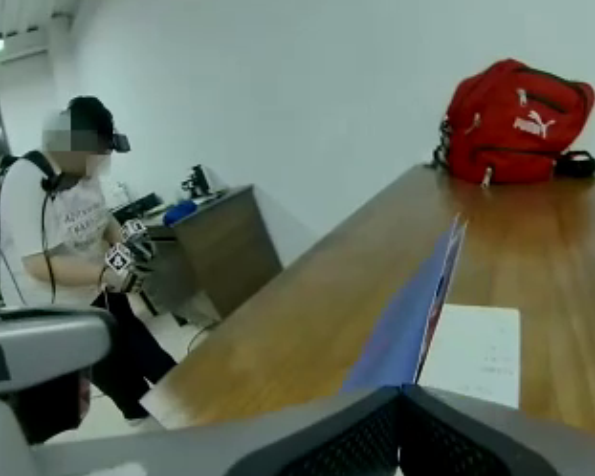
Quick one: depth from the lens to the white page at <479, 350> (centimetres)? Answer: 20.9 cm
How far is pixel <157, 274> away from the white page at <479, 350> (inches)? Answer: 73.5 in
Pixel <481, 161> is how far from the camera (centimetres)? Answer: 56.3 cm
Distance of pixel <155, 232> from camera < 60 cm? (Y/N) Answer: N
